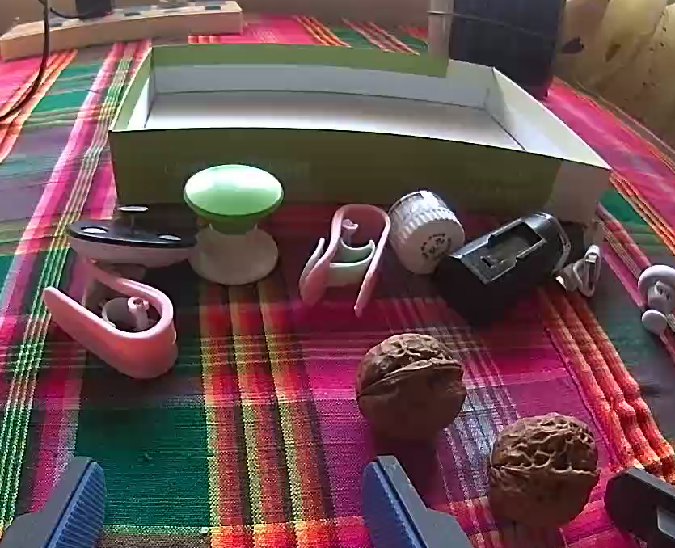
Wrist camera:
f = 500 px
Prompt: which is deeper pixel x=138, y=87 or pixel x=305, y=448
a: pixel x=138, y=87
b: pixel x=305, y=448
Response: a

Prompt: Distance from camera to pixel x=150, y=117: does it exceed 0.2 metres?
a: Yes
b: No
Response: a

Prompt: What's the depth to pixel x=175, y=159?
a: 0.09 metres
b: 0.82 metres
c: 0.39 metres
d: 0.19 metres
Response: d

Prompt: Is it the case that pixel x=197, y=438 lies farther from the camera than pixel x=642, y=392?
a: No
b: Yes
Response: a

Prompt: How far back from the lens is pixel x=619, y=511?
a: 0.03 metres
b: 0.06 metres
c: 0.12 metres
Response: c

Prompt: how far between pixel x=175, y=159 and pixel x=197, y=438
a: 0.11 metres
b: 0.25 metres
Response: a

